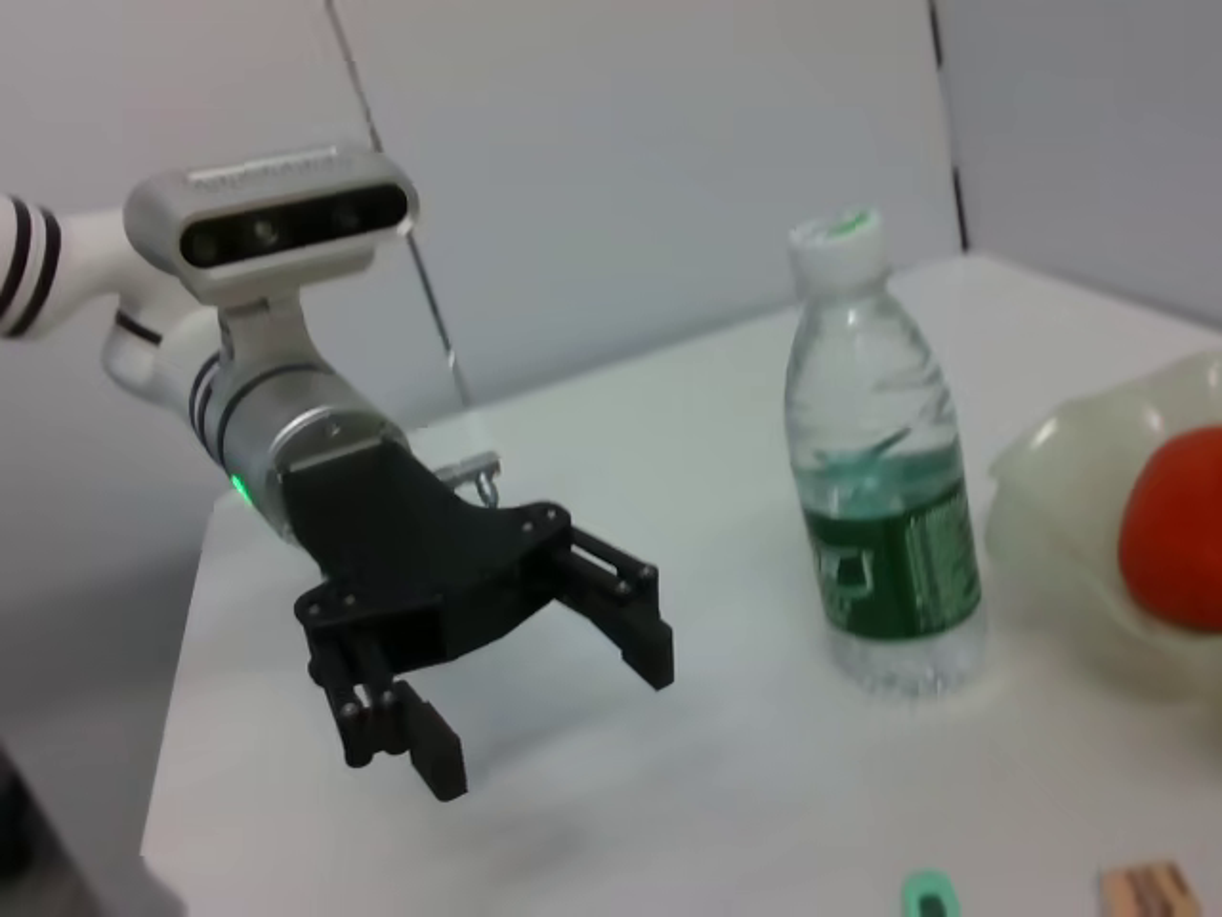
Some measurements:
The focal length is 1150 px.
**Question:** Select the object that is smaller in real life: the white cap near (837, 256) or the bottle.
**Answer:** the white cap

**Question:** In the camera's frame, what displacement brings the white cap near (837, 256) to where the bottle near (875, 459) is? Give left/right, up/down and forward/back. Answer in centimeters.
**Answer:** right by 1.6 centimetres; down by 6.5 centimetres; forward by 1.8 centimetres

